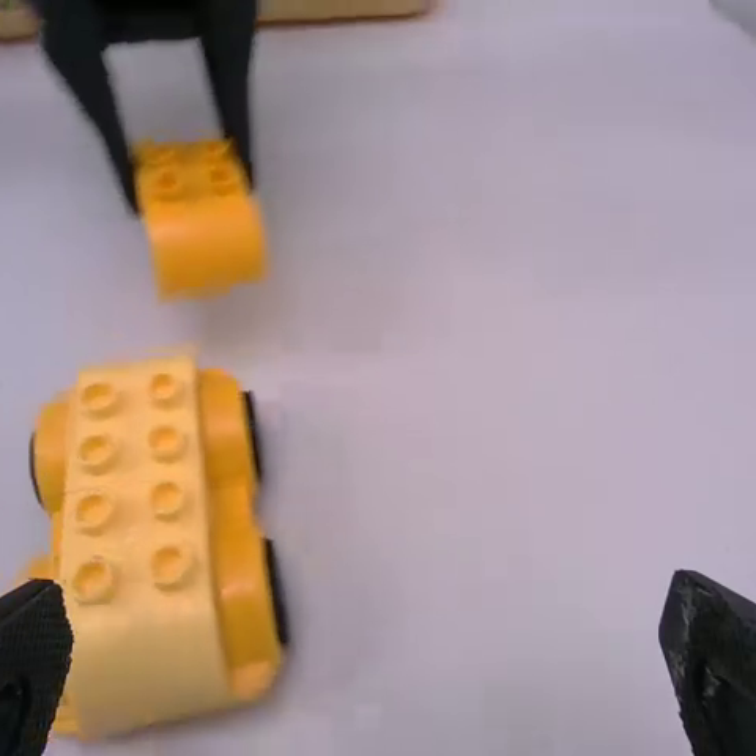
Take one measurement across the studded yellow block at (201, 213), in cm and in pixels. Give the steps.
Physical size: about 3.3 cm
Edge pixels: (145, 225), (256, 203)
Size in the image = sqrt((256 - 145)^2 + (225 - 203)^2) = 113 px
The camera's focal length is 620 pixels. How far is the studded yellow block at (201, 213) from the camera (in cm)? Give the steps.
Depth = focal length * physical size / size in the image = 620 * 3.3 / 113 = 18.1 cm
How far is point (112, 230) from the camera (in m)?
0.261
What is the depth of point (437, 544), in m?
0.182
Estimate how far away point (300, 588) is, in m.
0.173
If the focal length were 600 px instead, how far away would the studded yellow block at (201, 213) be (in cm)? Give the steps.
Depth = focal length * physical size / size in the image = 600 * 3.3 / 113 = 17.5 cm
